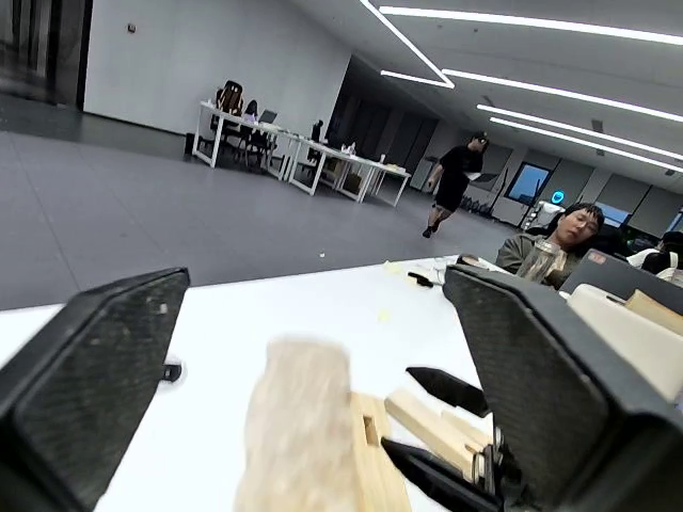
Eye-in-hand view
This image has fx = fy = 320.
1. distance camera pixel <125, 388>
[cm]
7.1 centimetres
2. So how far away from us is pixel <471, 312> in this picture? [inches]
3.3 inches
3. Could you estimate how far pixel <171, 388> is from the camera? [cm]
35.1 centimetres
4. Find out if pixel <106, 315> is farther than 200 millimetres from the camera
No
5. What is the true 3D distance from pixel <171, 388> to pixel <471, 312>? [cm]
36.3 centimetres
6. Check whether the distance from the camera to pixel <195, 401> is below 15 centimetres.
No
